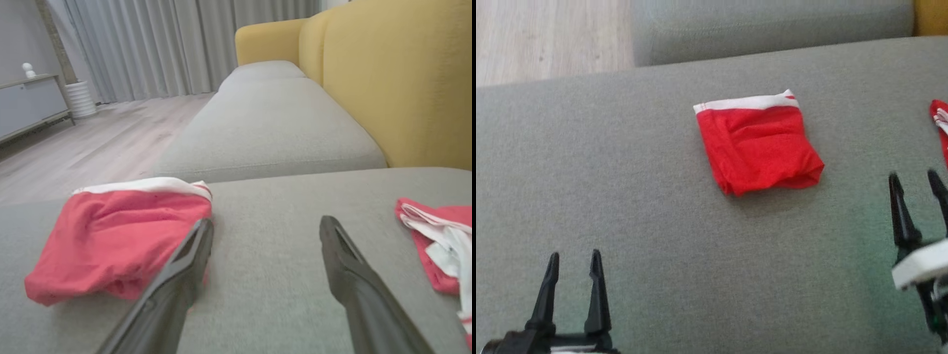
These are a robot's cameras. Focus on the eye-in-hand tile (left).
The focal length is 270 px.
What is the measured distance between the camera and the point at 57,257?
240 millimetres

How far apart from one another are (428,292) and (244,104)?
869 millimetres

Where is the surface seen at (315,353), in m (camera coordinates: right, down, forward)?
(0.055, 0.124, 0.168)

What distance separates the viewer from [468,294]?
166mm

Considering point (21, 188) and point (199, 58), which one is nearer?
point (21, 188)

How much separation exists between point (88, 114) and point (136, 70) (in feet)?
3.023

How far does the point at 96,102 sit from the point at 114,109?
2.254 ft

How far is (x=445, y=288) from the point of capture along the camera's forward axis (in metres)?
0.187

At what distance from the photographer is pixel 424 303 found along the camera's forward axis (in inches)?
7.31

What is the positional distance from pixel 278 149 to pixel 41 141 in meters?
2.708

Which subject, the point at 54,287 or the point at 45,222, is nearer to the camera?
the point at 54,287

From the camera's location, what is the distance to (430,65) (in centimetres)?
45.2

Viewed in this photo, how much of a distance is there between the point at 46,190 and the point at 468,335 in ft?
5.872

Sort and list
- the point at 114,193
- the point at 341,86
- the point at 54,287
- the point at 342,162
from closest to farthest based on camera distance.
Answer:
the point at 54,287, the point at 114,193, the point at 342,162, the point at 341,86

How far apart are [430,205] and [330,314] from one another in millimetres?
210

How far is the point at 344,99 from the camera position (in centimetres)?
99.2

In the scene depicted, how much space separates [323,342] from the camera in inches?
6.84

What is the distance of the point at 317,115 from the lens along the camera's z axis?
755mm

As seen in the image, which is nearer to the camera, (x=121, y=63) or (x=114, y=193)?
(x=114, y=193)

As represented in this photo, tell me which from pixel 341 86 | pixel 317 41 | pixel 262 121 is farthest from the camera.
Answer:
pixel 317 41

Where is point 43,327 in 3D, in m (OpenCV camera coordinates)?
(-0.166, 0.128, 0.226)

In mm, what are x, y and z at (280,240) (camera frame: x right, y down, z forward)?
(48, 68, 275)

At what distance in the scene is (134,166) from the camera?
1625mm
